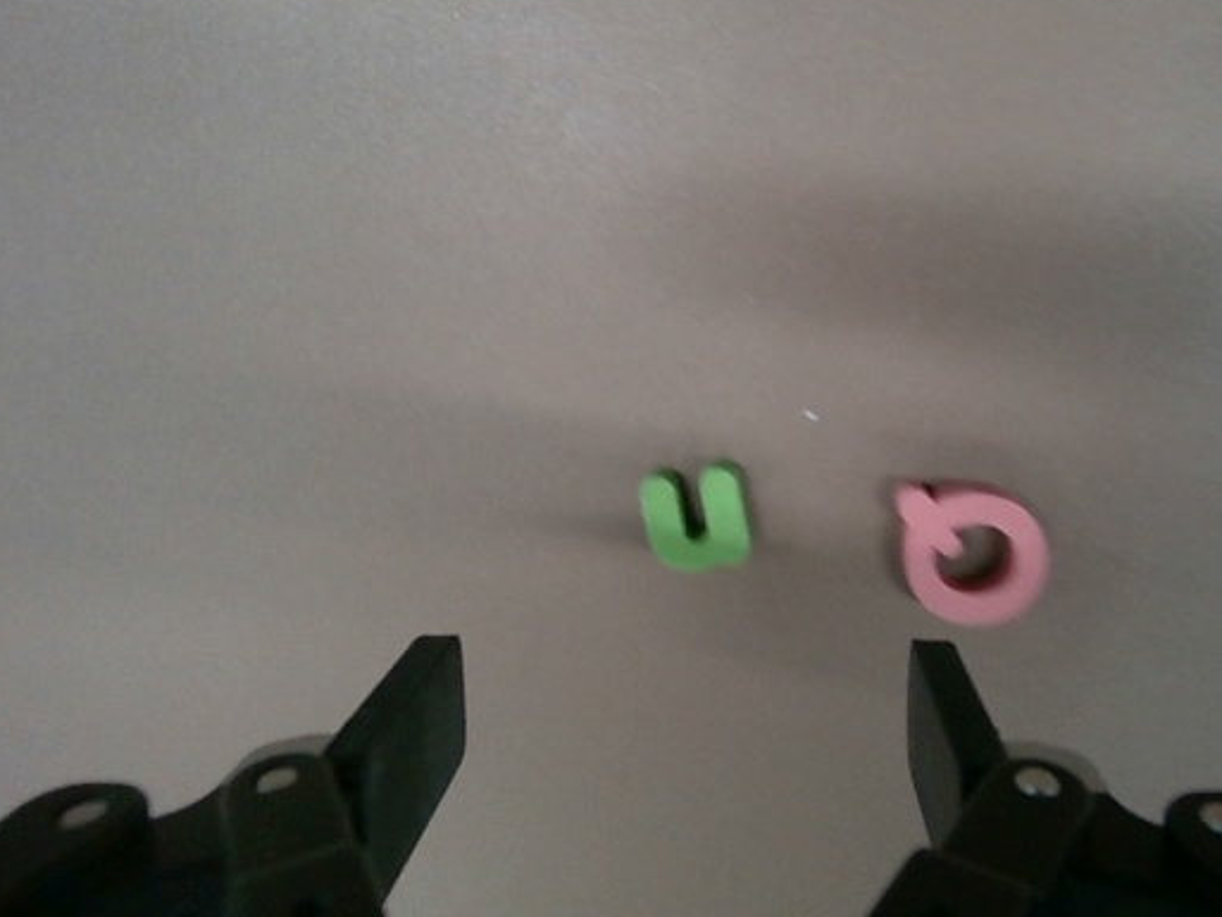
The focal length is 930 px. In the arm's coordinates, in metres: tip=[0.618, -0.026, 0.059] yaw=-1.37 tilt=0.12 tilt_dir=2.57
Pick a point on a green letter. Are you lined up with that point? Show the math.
Green letter: at (696, 549)
Where the gripper would land: (717, 575)
Offset right in the image ≈ -0.005 m
Offset up in the image ≈ 0.007 m
Image right, in the arm's axes = (cos(yaw), sin(yaw)) = (cos(-1.37), sin(-1.37)) = (0.199, -0.980)
Image up, in the arm's axes = (-sin(yaw), cos(yaw)) = (0.980, 0.199)
Move = offset right * image right + offset up * image up = -0.005 * (0.199, -0.980) + 0.007 * (0.980, 0.199) = (0.006, 0.006) m
New position = tip + move = (0.618, -0.026) + (0.006, 0.006) = (0.624, -0.020) m
Distance to move = sqrt(0.006^2 + 0.006^2) = 0.008 m
Lined up (within 0.02 m)? 0.008 < 0.02, so yes
